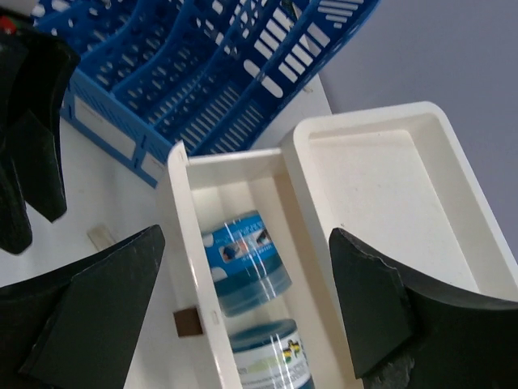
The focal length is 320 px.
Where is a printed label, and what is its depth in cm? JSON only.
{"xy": [98, 125], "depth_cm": 39.5}
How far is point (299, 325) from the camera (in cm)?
31.3
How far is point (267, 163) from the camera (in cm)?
30.1
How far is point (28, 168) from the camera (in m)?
0.220
